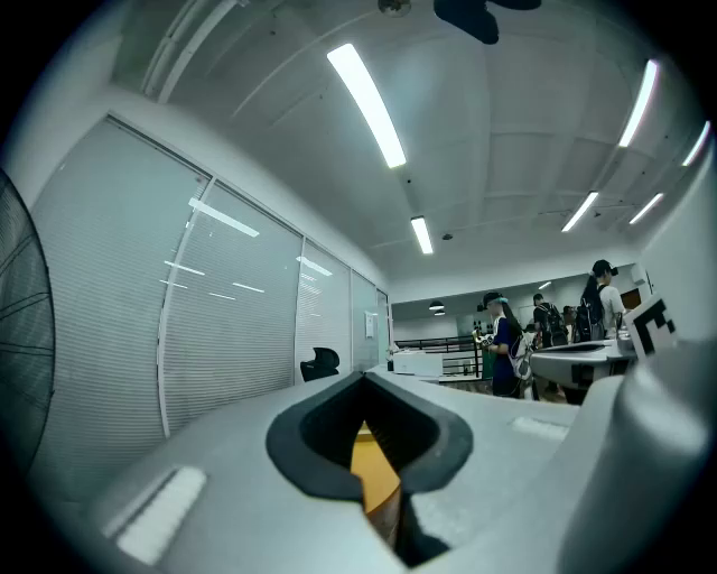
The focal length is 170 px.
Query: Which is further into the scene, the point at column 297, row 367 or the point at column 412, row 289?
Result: the point at column 412, row 289
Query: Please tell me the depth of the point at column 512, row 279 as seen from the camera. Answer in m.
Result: ~3.1 metres
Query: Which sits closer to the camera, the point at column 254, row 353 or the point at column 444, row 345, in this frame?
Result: the point at column 254, row 353
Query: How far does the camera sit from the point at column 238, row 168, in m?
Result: ~1.1 metres
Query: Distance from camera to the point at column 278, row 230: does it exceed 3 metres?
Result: nope
